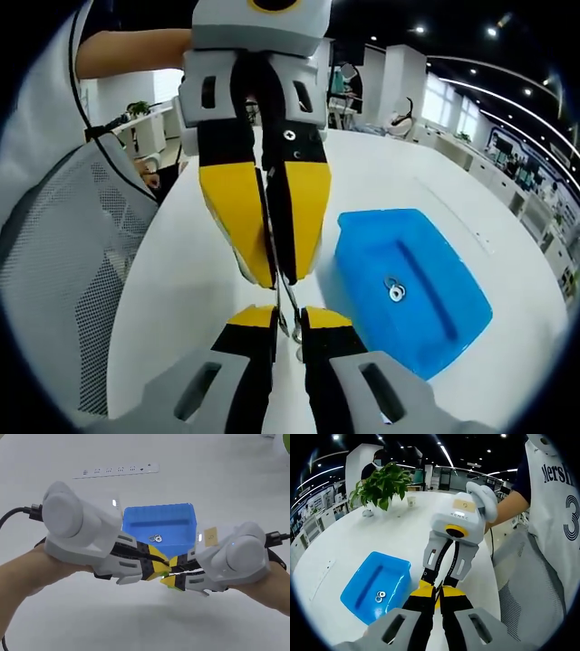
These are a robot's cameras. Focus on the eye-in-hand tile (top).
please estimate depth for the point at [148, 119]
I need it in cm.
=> Estimated at 215.6 cm.
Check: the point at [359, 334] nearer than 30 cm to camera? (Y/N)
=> Y
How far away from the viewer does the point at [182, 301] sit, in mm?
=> Roughly 149 mm.
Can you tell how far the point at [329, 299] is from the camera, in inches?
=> About 6.6 in from the camera.
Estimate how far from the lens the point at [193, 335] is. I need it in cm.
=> 12.6 cm from the camera.
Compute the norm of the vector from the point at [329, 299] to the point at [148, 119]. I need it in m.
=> Roughly 3.539 m.
